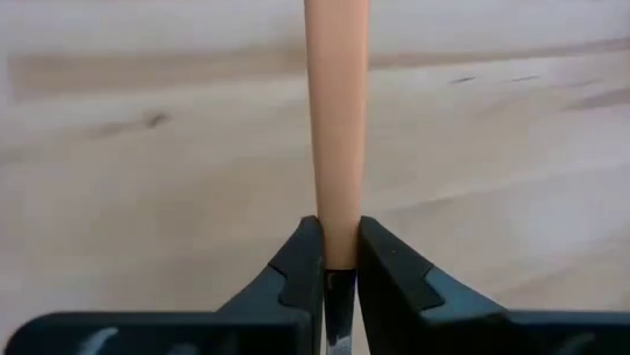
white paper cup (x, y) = not visible
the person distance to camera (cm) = not in this picture
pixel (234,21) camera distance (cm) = 23
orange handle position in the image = (334,249)
